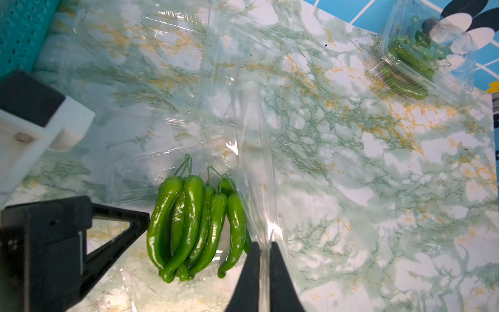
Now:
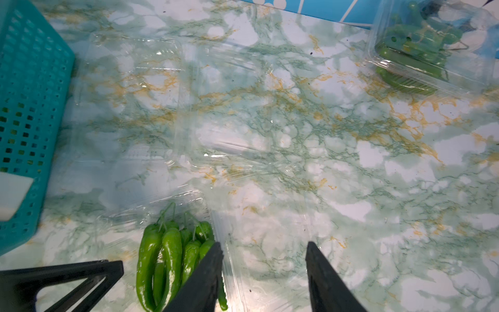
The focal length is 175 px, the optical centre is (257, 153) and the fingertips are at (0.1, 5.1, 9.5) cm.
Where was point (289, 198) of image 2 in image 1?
[301, 179]
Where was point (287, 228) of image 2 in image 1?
[297, 209]
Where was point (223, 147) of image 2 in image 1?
[237, 120]
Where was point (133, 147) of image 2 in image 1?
[133, 105]
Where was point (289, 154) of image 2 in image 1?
[302, 136]
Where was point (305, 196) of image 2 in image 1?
[316, 178]
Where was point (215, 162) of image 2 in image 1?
[228, 134]
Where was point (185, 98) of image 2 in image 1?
[199, 62]
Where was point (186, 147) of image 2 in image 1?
[197, 114]
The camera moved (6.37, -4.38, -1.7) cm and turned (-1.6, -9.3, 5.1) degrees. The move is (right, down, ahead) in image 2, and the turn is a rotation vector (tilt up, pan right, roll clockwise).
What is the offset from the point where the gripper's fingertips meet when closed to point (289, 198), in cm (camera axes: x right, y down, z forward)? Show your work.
Match in image 1: (301, 179)
Lens distortion: small
With the camera's turn undone = (301, 179) rotated by (1.6, 9.3, -5.1) degrees = (335, 170)
Parallax in x = 335 − 289 = 46 px
Pixels from centre = 335 − 257 = 78 px
Depth = (focal length × move right − pixels from centre × move ahead) ÷ parallax = (175 × 6.37 − 78 × (-1.7)) ÷ 46 = (1114.75 − (-132.6)) ÷ 46 = 1247.35 ÷ 46 = 27.1 cm
Right of the camera ≈ 5.0 cm
Down from the camera ≈ 6.6 cm
Offset = (right, down, depth) − fingertips = (5.0, 6.6, 27.1) − (0.1, 5.1, 9.5) = (4.9, 1.5, 17.6) cm
If I closed now, would that point be between the fingertips? no
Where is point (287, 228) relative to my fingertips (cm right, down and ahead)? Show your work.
Match in image 1: (297, 209)
Lens distortion: small
With the camera's turn undone = (297, 209) rotated by (1.6, 9.3, -5.1) degrees = (333, 201)
Parallax in x = 333 − 287 = 46 px
Pixels from centre = 333 − 257 = 76 px
Depth = (focal length × move right − pixels from centre × move ahead) ÷ parallax = (175 × 6.37 − 76 × (-1.7)) ÷ 46 = (1114.75 − (-129.2)) ÷ 46 = 1243.95 ÷ 46 = 27.0 cm
Right of the camera ≈ 4.6 cm
Down from the camera ≈ 10.9 cm
Offset = (right, down, depth) − fingertips = (4.6, 10.9, 27.0) − (0.1, 5.1, 9.5) = (4.5, 5.8, 17.5) cm
If I closed now, would that point be between the fingertips? no
